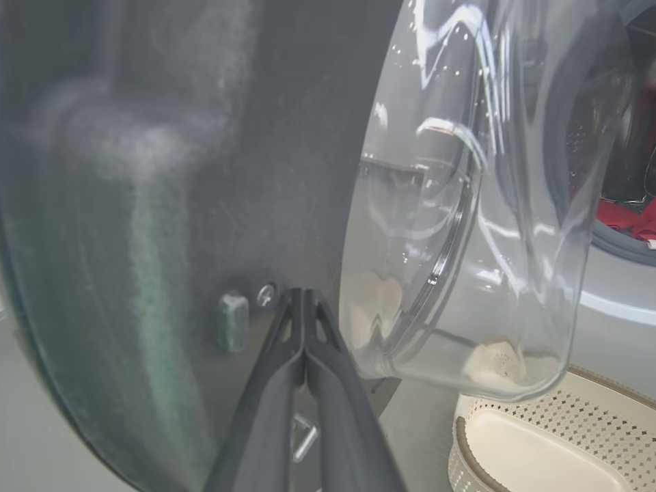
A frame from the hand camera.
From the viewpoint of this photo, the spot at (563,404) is 19.5 in away.
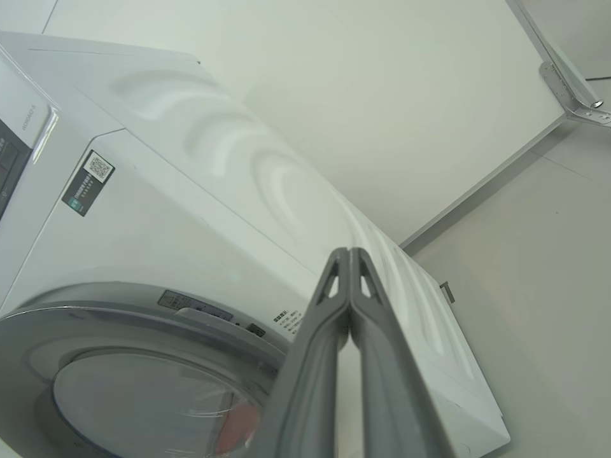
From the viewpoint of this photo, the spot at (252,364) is 12.4 in away.
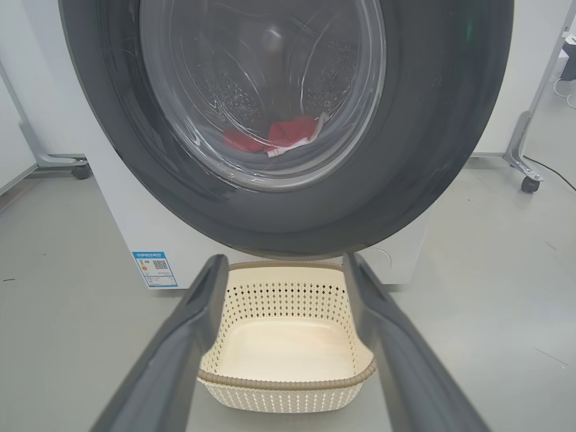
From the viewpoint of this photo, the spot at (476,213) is 35.1 in away.
